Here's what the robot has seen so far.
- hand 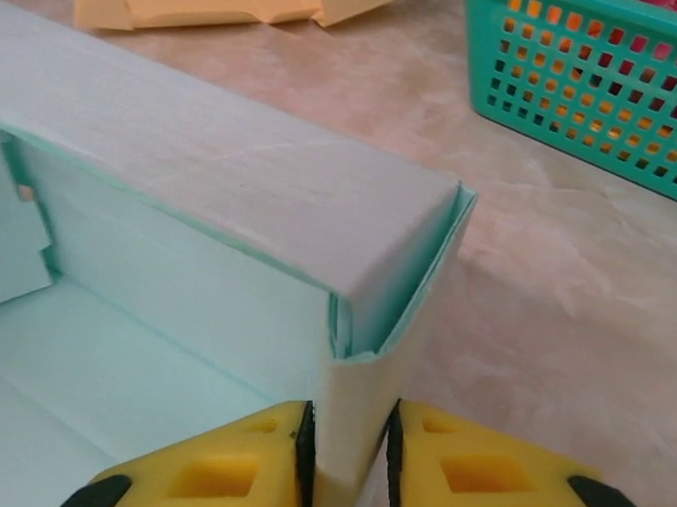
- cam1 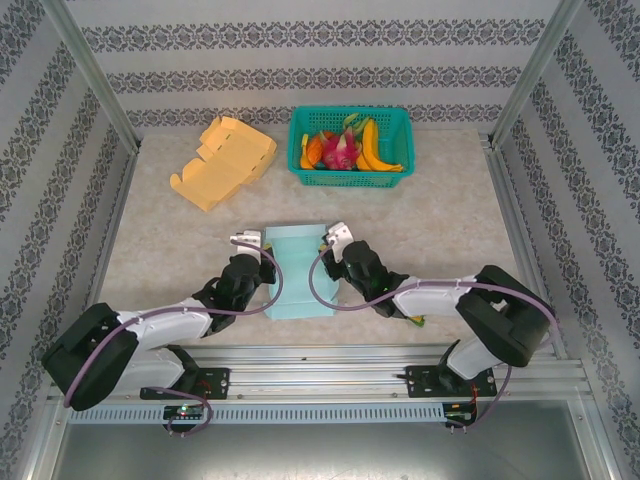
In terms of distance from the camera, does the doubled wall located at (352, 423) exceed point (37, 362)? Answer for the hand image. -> no
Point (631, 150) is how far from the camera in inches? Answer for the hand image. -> 10.4
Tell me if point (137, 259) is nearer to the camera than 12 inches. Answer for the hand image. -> yes
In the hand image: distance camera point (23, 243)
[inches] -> 7.0
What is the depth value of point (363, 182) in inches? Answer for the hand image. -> 3.1
